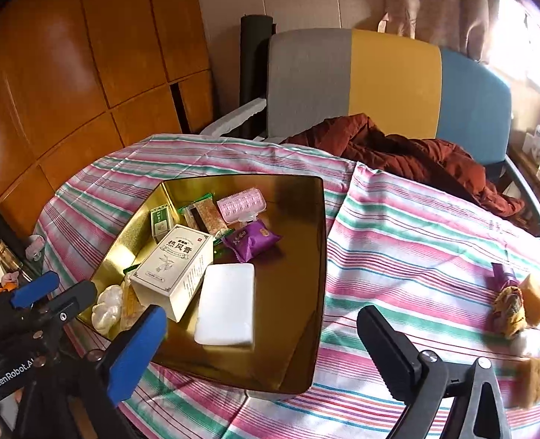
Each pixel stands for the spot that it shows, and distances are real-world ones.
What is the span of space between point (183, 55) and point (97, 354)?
142.2 centimetres

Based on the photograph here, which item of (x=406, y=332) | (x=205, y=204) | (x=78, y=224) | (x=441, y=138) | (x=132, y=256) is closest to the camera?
(x=406, y=332)

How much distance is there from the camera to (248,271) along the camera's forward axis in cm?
25.4

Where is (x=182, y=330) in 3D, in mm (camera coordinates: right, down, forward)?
(-99, 125, 226)

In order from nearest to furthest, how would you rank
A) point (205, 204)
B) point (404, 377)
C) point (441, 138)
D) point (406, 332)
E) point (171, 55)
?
1. point (404, 377)
2. point (406, 332)
3. point (205, 204)
4. point (441, 138)
5. point (171, 55)

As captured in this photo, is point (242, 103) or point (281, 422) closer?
point (281, 422)

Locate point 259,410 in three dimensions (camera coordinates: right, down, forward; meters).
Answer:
(-0.008, 0.173, 0.157)

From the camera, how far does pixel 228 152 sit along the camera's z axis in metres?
0.533

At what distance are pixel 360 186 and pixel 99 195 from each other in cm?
63.0

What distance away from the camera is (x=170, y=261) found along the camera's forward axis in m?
0.217

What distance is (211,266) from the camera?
26.1 centimetres

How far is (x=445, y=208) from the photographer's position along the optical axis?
0.339 meters

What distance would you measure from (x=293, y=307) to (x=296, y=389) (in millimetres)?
91

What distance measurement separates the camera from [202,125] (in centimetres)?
128.6

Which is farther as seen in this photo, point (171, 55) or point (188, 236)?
point (171, 55)

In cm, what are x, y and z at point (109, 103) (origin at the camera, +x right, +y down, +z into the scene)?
(-68.0, -52.3, 71.9)

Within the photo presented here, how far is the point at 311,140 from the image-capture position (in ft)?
1.915

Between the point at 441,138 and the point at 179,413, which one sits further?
the point at 441,138

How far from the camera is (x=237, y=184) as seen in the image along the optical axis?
36.3 centimetres

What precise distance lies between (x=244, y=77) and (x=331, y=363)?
3.999ft

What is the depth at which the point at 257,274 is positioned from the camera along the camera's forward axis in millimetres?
277

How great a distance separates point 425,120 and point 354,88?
12.45 inches

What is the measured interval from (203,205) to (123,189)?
0.984 feet
